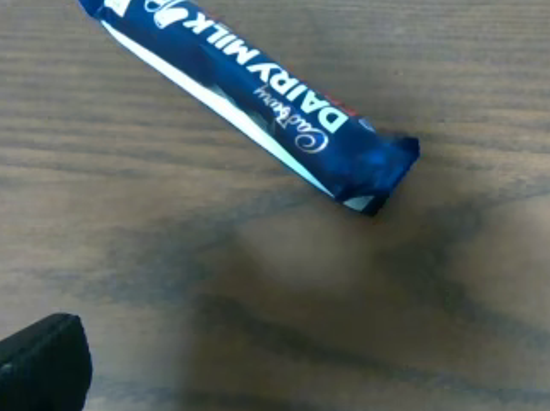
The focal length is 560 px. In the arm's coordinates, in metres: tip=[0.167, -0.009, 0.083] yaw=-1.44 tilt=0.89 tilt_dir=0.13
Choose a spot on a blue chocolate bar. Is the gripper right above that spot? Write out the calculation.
Blue chocolate bar: at (303, 125)
Going straight down, the gripper lands at: (334, 376)
Error right in the picture: about -0.012 m
Error up in the picture: about 0.079 m
Picture right, in the arm's axes = (cos(yaw), sin(yaw)) = (cos(-1.44), sin(-1.44)) = (0.130, -0.991)
Picture up, in the arm's axes = (-sin(yaw), cos(yaw)) = (0.991, 0.130)
Move = error right * picture right + error up * picture up = -0.012 * (0.130, -0.991) + 0.079 * (0.991, 0.130) = (0.077, 0.022) m
Target = tip + move = (0.167, -0.009) + (0.077, 0.022) = (0.244, 0.013) m
Distance to move = sqrt(0.077^2 + 0.022^2) = 0.080 m
Lined up (within 0.02 m)? 0.080 >= 0.02, so no
